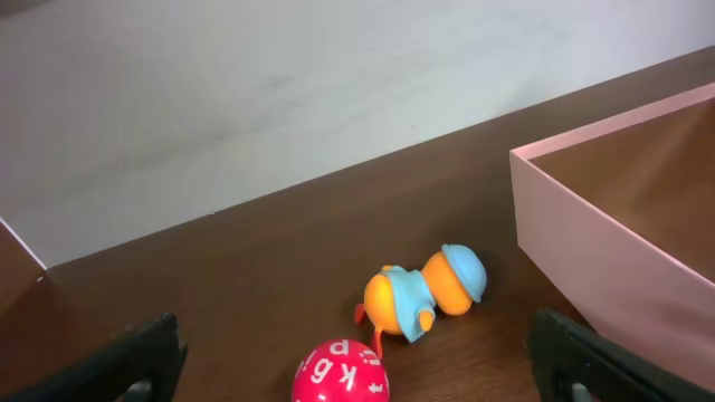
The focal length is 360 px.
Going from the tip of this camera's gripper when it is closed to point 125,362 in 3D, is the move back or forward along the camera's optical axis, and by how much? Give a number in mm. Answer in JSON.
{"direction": "back", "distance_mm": 22}

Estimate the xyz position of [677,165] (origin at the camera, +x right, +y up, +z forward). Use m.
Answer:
(0.282, 0.032, 0.318)

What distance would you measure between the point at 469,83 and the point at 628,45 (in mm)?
267

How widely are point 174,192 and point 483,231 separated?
0.503 metres

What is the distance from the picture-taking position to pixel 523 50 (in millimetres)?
571

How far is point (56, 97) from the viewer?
0.531 m

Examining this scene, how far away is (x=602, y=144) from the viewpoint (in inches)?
11.74

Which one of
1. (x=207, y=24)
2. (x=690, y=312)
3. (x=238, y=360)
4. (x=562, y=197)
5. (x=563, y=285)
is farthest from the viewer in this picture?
(x=207, y=24)

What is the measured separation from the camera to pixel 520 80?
59.2cm

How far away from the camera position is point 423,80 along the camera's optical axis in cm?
57.7

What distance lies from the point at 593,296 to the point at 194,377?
1.079ft

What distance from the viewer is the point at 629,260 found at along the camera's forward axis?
19.1 cm

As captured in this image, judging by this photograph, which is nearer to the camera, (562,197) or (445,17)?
(562,197)

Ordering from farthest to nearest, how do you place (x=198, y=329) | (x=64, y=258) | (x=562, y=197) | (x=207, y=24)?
(x=64, y=258)
(x=207, y=24)
(x=198, y=329)
(x=562, y=197)

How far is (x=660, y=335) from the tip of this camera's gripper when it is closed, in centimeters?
18.4

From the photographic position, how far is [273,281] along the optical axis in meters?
0.413

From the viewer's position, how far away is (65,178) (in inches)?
22.95

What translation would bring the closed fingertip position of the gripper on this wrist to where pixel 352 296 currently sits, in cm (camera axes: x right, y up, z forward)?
(-0.6, -5.9, 25.9)

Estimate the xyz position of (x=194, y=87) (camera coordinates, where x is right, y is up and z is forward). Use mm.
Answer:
(-249, 173, 545)

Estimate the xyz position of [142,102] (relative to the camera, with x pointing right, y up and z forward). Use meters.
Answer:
(-0.329, 0.152, 0.546)

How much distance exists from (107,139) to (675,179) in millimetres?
726

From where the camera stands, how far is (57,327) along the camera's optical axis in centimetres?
46.7

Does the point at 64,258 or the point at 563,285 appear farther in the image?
the point at 64,258

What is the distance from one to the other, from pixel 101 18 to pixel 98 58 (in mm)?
54

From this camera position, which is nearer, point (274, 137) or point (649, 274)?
point (649, 274)

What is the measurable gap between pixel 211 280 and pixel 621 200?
453 millimetres

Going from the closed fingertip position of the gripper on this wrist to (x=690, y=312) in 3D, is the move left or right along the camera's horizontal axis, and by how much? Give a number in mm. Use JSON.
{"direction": "right", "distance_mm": 150}
